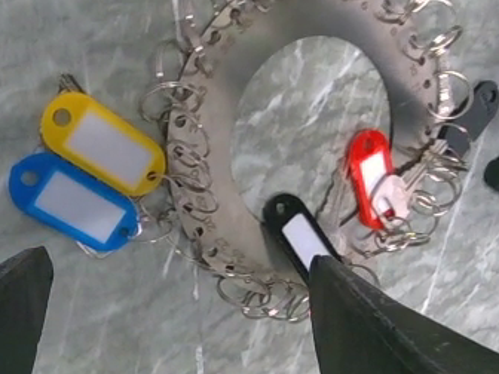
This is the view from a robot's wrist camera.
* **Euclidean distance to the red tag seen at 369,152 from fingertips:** 5.7 inches
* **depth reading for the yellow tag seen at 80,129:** 7.8 inches
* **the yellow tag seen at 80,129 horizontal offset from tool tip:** 1.4 inches left
